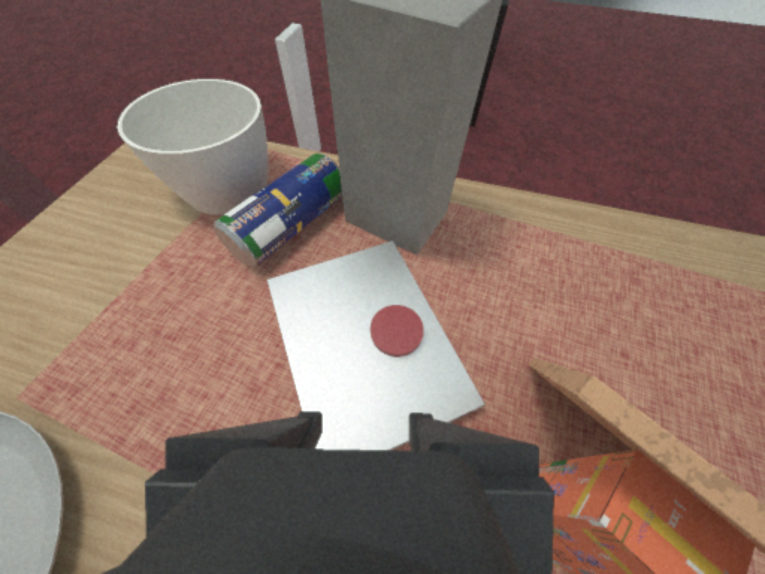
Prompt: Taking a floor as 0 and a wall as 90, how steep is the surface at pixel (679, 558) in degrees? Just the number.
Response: 0

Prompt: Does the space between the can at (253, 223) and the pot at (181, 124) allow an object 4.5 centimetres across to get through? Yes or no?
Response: No

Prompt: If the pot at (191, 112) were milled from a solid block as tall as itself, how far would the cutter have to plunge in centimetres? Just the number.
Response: 8.7

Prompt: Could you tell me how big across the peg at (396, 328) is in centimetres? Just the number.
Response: 4.5

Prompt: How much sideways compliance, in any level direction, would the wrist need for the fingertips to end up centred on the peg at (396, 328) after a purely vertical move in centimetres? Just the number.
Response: 9.2

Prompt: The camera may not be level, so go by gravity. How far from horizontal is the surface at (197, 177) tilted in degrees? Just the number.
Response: 81

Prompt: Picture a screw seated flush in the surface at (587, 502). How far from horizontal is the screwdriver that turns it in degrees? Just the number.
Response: 0

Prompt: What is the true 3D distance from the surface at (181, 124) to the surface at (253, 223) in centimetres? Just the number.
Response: 18.0

